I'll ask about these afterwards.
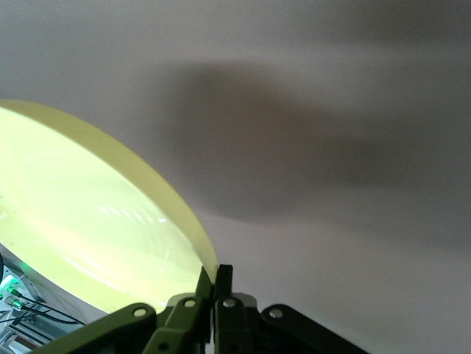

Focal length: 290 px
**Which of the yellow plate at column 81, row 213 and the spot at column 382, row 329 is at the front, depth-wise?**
the yellow plate at column 81, row 213

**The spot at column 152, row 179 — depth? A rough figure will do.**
12cm

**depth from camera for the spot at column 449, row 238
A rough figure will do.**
26cm

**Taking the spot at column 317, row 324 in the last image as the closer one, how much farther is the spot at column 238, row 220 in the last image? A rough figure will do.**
26cm

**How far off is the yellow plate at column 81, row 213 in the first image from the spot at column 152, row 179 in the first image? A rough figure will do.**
9cm

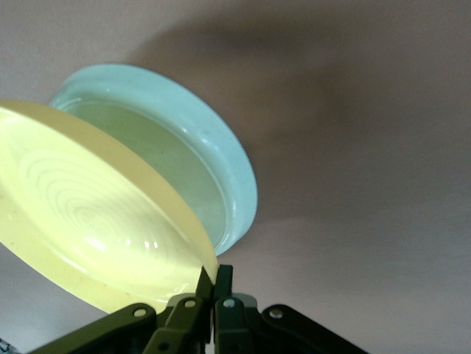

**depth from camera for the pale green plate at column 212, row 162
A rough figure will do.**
18cm

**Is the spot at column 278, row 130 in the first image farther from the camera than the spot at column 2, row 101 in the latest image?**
yes

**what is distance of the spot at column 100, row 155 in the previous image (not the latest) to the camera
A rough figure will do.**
11cm

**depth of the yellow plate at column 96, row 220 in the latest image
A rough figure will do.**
18cm

